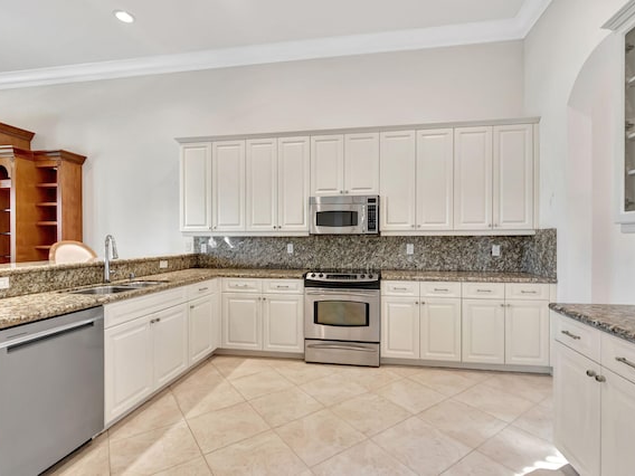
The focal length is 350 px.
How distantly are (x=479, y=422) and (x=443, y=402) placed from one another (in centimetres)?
33

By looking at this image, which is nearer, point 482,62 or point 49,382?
point 49,382

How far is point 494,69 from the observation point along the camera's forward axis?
3.82 meters

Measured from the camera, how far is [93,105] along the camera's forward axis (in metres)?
4.77

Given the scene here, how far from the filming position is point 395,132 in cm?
364

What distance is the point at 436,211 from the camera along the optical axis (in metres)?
3.59

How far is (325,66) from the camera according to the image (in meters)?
4.19

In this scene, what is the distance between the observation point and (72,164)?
183 inches

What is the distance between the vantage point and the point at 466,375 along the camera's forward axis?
320 centimetres

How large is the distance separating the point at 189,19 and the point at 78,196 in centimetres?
276

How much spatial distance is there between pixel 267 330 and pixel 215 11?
3.31 meters

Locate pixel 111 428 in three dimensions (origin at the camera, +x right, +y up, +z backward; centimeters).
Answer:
(-139, -128, -238)

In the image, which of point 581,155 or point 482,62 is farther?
point 482,62

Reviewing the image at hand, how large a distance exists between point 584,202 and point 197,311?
356 cm

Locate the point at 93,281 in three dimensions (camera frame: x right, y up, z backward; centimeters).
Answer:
(-182, -35, -288)

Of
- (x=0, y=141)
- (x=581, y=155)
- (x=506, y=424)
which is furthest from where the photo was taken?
(x=0, y=141)

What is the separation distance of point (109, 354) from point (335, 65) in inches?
147

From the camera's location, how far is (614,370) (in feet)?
4.81

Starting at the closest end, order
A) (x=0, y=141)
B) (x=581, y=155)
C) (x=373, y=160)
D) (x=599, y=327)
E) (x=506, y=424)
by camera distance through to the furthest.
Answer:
(x=599, y=327)
(x=506, y=424)
(x=581, y=155)
(x=373, y=160)
(x=0, y=141)

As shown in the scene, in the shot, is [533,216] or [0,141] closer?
[533,216]

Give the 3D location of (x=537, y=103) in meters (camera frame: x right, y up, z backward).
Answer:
(2.21, 1.35, -3.46)

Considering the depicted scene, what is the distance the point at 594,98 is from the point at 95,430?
440cm

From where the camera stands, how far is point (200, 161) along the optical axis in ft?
13.3
